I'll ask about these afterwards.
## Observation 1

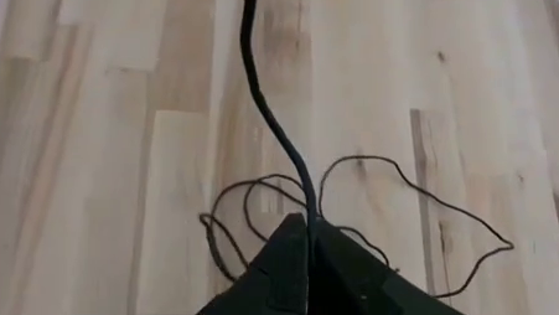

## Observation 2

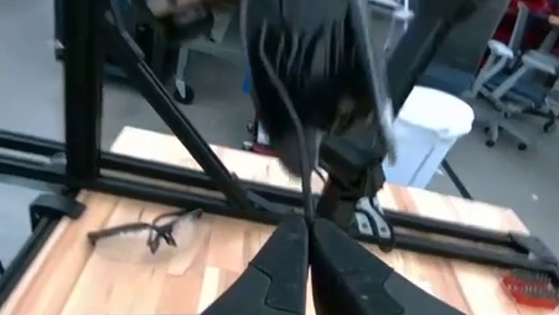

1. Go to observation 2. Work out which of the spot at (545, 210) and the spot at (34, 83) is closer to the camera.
spot at (34, 83)
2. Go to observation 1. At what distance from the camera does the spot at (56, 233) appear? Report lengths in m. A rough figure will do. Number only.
0.28
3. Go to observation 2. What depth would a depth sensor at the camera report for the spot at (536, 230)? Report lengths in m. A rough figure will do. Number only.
2.31
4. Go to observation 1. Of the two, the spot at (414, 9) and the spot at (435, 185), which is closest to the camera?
spot at (435, 185)
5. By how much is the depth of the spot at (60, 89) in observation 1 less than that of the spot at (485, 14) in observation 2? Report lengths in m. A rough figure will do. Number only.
2.22
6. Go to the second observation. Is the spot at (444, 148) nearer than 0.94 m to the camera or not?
no
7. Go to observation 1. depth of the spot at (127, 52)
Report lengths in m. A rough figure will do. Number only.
0.34
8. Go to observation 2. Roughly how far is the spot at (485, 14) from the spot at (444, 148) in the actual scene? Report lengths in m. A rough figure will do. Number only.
1.29
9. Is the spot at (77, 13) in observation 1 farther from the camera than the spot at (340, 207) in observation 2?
no
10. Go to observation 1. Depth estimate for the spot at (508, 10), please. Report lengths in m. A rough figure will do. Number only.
0.42
